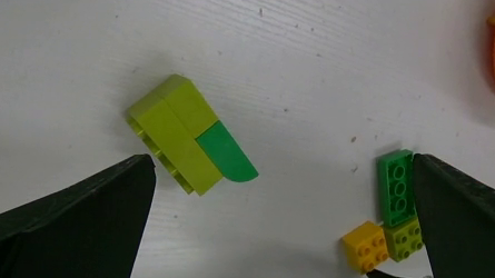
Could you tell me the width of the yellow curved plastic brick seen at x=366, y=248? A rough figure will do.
roughly 4 cm
